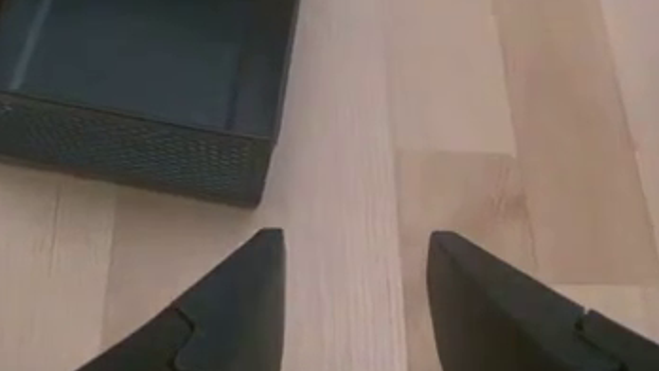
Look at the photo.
Operator question: is the black organizer seen at (120, 86) to the gripper's left in this view? True or false? Answer: true
Give the along-axis distance from the fingertip plane to the black organizer seen at (120, 86). Tell me briefly. Answer: It's 4.4 inches.
